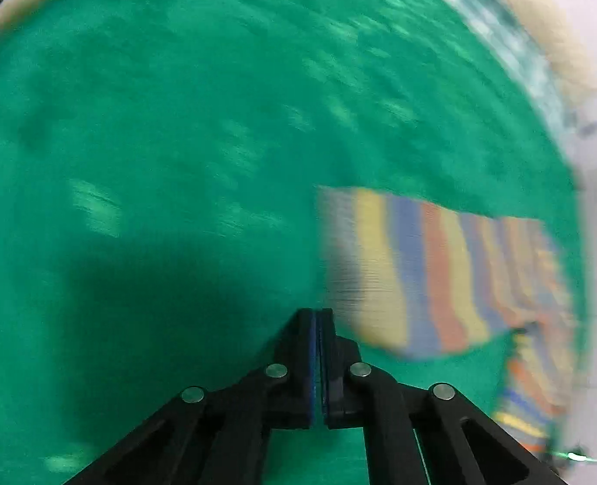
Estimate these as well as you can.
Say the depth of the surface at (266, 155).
134 mm
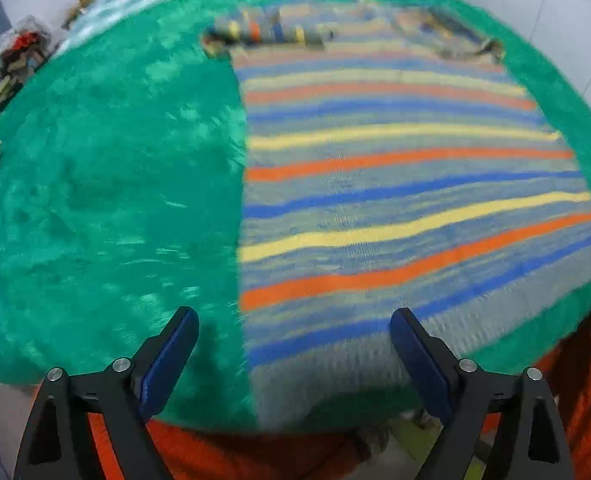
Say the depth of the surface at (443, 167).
162 mm
